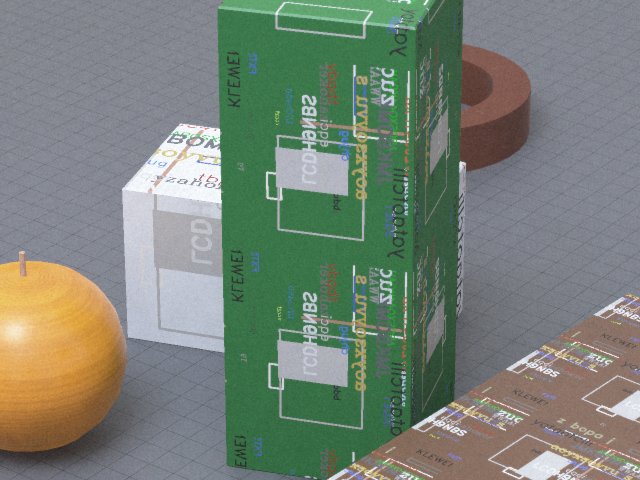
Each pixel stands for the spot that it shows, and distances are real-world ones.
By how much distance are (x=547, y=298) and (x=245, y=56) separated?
0.26 meters

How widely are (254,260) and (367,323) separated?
50 millimetres

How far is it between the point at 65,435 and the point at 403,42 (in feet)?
0.72

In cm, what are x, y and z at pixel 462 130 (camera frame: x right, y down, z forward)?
(6.9, -5.3, 134.9)

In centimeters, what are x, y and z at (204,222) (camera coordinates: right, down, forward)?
(-4.8, -0.7, 117.4)

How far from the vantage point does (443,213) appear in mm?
1096

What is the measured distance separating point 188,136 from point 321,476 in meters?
0.19

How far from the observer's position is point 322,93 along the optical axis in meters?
1.03

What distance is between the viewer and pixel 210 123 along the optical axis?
1411 mm

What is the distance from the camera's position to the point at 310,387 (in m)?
1.09

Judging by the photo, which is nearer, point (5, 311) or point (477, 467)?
point (477, 467)

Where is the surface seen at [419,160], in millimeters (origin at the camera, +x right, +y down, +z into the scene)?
(37, -30, 1043)

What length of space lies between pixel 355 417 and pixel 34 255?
0.25 meters

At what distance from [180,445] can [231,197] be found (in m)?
0.12

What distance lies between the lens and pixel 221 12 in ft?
3.38

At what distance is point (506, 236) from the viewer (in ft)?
4.26

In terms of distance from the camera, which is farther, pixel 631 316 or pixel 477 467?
pixel 631 316

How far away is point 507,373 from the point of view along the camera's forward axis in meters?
1.07

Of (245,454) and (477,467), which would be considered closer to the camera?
(477,467)

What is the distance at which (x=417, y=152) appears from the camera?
1.04 metres

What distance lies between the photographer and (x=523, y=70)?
1.41 metres
